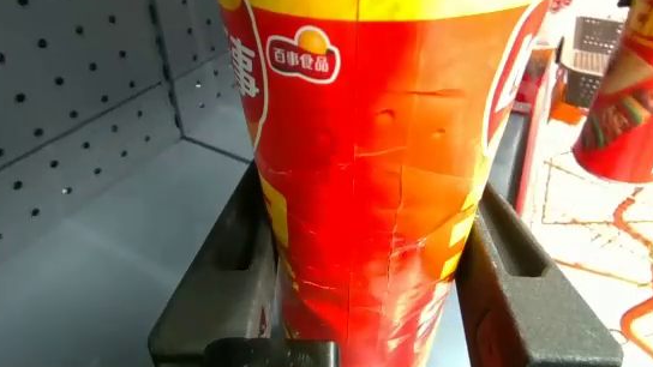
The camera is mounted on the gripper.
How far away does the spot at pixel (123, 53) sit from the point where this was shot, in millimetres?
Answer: 288 mm
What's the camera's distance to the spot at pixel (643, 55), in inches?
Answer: 10.4 in
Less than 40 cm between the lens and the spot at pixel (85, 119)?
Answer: Yes
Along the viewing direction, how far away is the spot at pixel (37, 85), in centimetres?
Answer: 23.9 cm
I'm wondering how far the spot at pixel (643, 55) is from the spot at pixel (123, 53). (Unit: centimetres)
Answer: 36.9 cm
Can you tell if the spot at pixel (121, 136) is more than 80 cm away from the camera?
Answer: No
